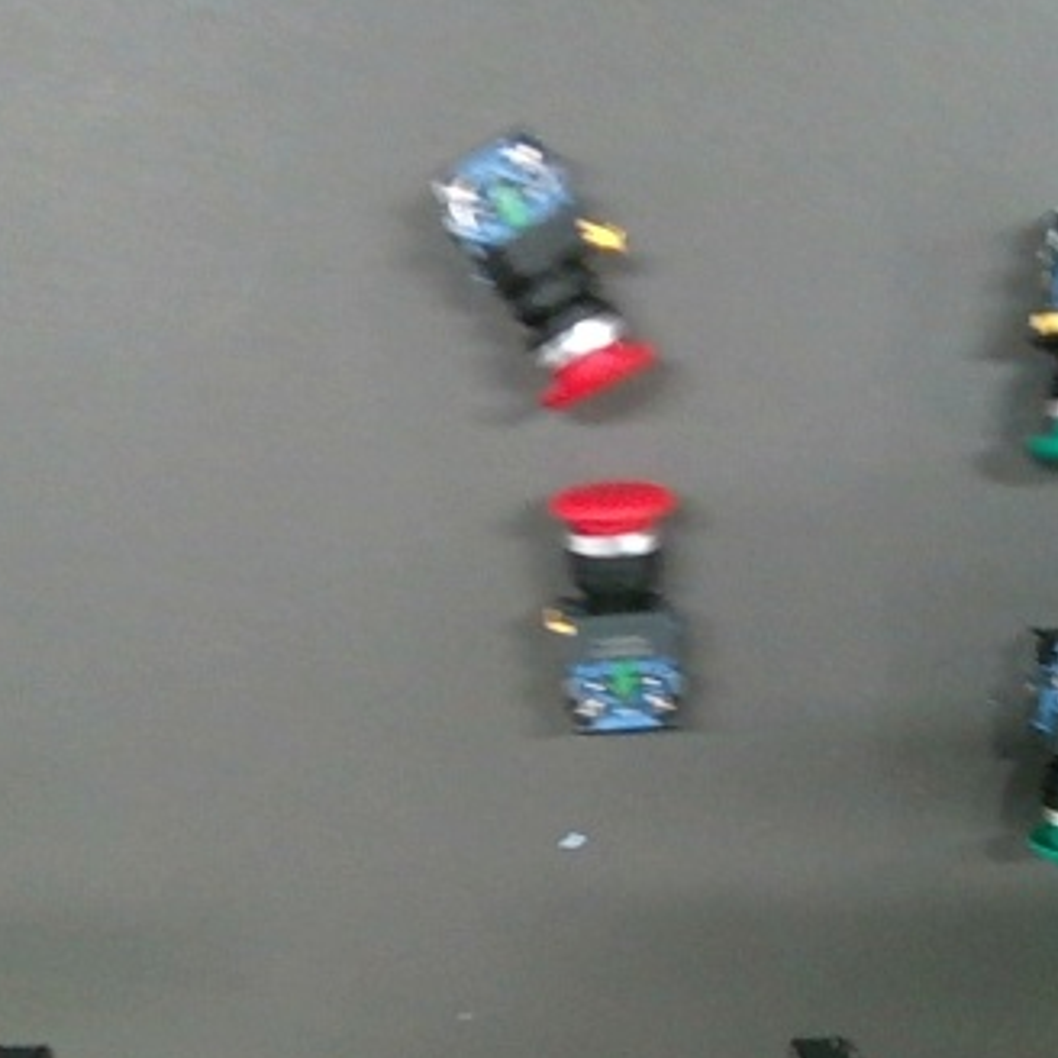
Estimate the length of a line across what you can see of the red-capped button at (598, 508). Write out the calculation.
Actual span ≈ 3.7 cm
Endpoints: (553, 508), (672, 508)
Span in pixels = 672 − 553 = 119 px
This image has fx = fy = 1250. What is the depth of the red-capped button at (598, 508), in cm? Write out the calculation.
Depth = focal length × actual span ÷ span in pixels = 1250 × 3.7 ÷ 119 = 38.9 cm
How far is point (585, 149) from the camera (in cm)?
39.0
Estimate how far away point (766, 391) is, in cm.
40.8
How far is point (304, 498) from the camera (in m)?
0.42
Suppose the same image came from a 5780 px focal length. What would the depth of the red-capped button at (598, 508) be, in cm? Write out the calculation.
Depth = focal length × actual span ÷ span in pixels = 5780 × 3.7 ÷ 119 = 179.7 cm
